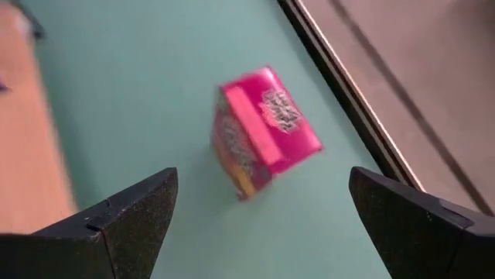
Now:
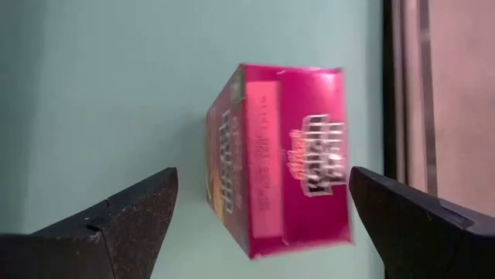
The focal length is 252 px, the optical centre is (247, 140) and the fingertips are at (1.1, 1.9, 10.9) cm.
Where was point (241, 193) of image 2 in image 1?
[251, 151]
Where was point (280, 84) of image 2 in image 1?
[243, 87]
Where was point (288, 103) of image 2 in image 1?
[251, 92]
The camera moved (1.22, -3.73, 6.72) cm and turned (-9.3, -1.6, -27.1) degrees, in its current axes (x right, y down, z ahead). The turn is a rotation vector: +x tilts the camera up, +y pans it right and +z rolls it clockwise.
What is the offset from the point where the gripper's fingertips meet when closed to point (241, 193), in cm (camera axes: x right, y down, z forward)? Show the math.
Same point in image 1: (251, 151)
Lens distortion: small
Corrected for the turn = (251, 151) rotated by (9.3, 1.6, 27.1) degrees = (262, 114)
Parallax in y = 114 − 193 = -79 px
Pixels from centre = 114 − 140 = -26 px
Depth = (focal length × move down − pixels from centre × move ahead) / parallax = (252 × (-3.73) − (-26) × 6.72) / (-79) = (-939.96 − (-174.72)) / (-79) = -765.24 / (-79) = 9.7 cm
Right of the camera = (x − centre x) × depth / focal length = (241 − 247) × 9.7 / 252 = -0.2 cm
Down from the camera = (y − centre y) × depth / focal length = (193 − 140) × 9.7 / 252 = 2.0 cm
Offset = (right, down, depth) − fingertips = (-0.2, 2.0, 9.7) − (1.1, 1.9, 10.9) = (-1.3, 0.1, -1.2) cm
Is that point where the fingertips would close? yes
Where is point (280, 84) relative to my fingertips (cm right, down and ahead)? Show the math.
Same point in image 1: (243, 87)
Lens distortion: small
Corrected for the turn = (243, 87) rotated by (9.3, 1.6, 27.1) degrees = (285, 50)
Parallax in y = 50 − 84 = -34 px
Pixels from centre = 50 − 140 = -90 px
Depth = (focal length × move down − pixels from centre × move ahead) / parallax = (252 × (-3.73) − (-90) × 6.72) / (-34) = (-939.96 − (-604.8)) / (-34) = -335.16 / (-34) = 9.9 cm
Right of the camera = (x − centre x) × depth / focal length = (280 − 247) × 9.9 / 252 = 1.3 cm
Down from the camera = (y − centre y) × depth / focal length = (84 − 140) × 9.9 / 252 = -2.2 cm
Offset = (right, down, depth) − fingertips = (1.3, -2.2, 9.9) − (1.1, 1.9, 10.9) = (0.2, -4.1, -1.0) cm
Is that point where the fingertips would close? no
